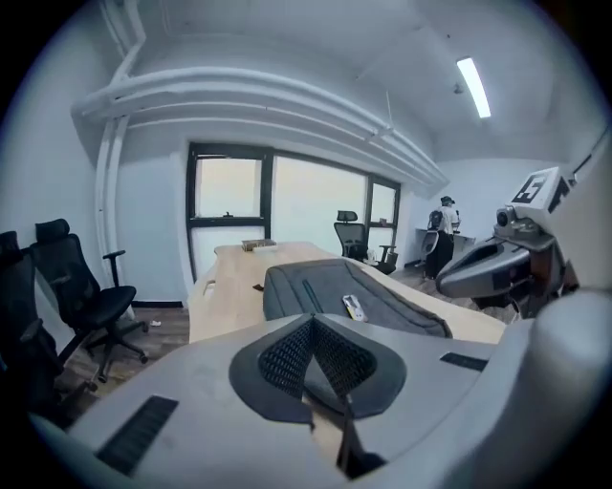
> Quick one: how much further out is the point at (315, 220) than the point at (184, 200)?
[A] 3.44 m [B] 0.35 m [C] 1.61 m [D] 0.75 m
[D]
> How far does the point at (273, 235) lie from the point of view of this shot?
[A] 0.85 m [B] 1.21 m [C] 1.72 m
[C]
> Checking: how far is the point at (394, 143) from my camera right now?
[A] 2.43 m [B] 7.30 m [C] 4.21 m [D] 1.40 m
[D]
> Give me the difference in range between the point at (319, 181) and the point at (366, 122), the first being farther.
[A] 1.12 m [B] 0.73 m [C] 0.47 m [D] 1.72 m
[B]
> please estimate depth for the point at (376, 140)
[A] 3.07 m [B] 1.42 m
[B]
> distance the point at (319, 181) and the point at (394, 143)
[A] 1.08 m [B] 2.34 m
[A]
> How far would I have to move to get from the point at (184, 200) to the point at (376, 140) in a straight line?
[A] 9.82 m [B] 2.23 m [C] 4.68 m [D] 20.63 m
[B]
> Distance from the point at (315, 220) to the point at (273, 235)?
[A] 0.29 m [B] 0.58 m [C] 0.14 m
[B]
